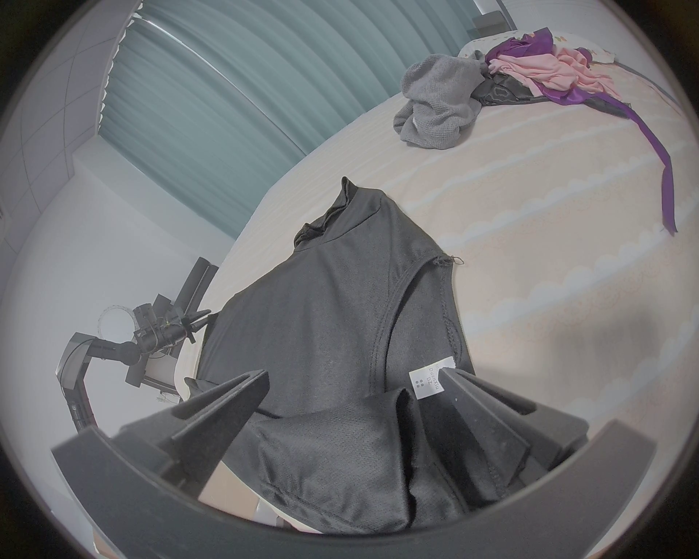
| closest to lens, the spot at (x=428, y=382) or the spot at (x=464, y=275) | spot at (x=428, y=382) |
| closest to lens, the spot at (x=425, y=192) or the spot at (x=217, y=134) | spot at (x=425, y=192) |
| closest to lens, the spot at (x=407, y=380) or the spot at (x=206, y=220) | spot at (x=407, y=380) |
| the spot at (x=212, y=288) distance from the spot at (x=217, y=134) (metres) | 1.482 |
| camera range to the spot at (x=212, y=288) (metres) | 0.799 |
